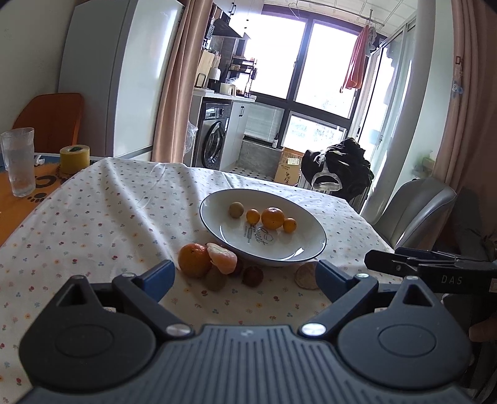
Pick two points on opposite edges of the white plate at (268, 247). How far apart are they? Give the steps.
Real span ≈ 20.2 cm
Opposite edges: (202, 201), (321, 252)
Apparent span = √((321 - 202)² + (252 - 201)²) = 129 px
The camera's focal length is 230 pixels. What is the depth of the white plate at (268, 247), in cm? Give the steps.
Distance = focal length × real span / apparent span = 230 × 20.2 / 129 = 36.0 cm
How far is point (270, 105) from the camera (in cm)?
275.5
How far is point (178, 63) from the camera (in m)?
1.058
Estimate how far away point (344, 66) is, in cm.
223.1
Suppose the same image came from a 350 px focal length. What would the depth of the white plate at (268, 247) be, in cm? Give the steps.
Distance = focal length × real span / apparent span = 350 × 20.2 / 129 = 54.8 cm
